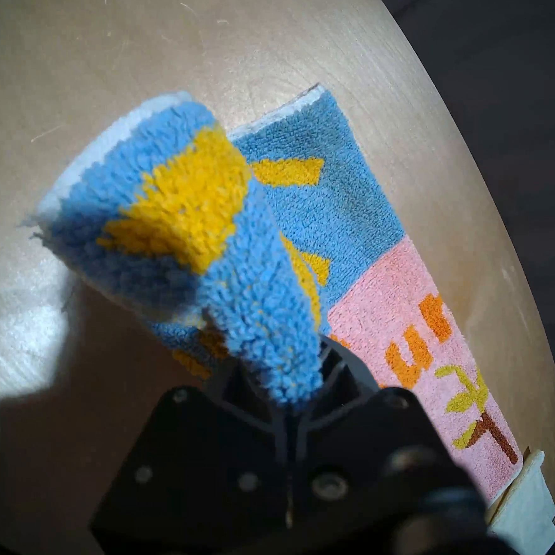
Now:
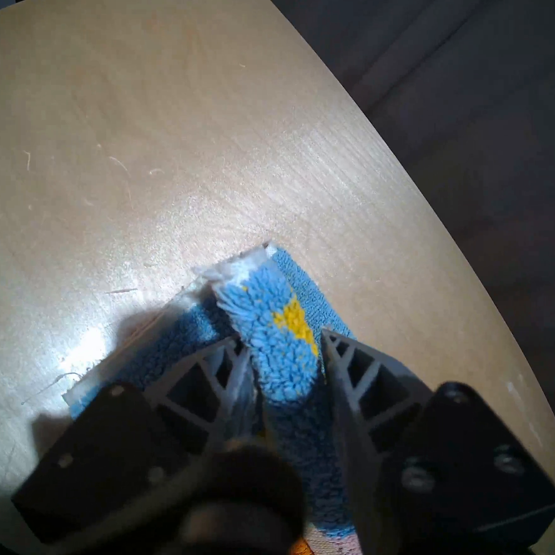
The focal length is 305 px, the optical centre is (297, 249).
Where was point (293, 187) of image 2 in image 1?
[338, 59]
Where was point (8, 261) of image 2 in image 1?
[89, 77]
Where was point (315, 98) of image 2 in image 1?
out of view
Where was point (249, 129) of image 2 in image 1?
[299, 3]
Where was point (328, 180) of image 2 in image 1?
[365, 61]
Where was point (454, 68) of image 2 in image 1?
[456, 2]
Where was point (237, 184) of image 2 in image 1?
[291, 46]
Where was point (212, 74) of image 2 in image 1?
out of view
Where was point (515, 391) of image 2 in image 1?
[508, 278]
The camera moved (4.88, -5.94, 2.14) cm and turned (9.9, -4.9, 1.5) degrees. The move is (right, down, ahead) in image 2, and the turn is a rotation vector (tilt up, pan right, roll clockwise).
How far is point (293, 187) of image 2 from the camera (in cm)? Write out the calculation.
Same point in image 1: (338, 59)
Lens distortion: too large to triangulate
Estimated depth ~ 21.3 cm
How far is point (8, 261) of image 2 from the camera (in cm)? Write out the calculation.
Same point in image 1: (89, 77)
Lens distortion: too large to triangulate
Estimated depth ~ 12.3 cm
